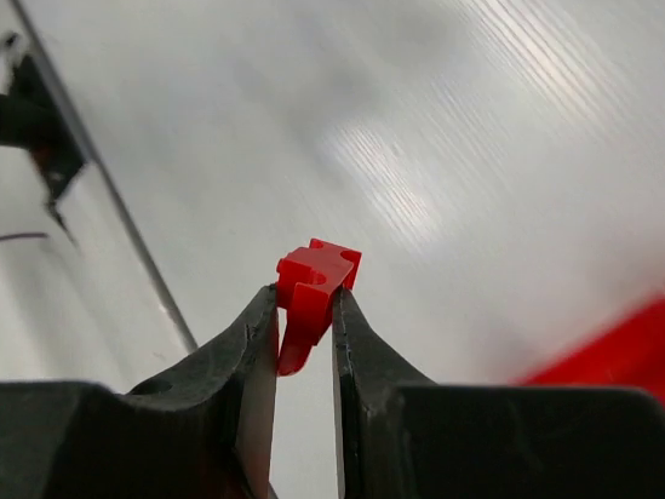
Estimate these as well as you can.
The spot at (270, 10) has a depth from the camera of 15.5 inches.
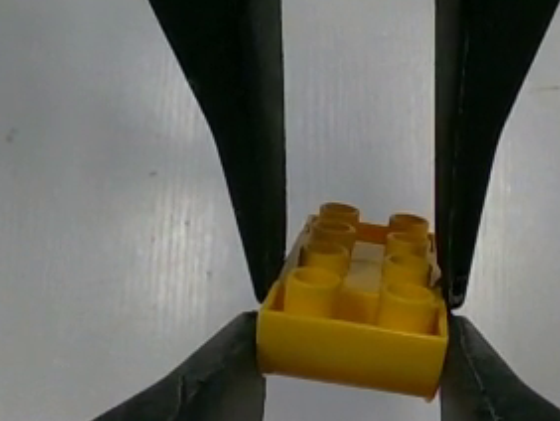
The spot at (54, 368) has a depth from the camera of 16.5 inches.
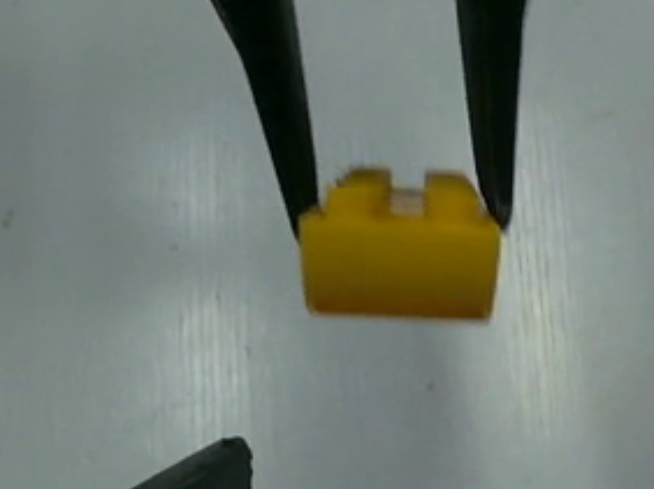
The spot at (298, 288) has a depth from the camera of 17.7 inches.
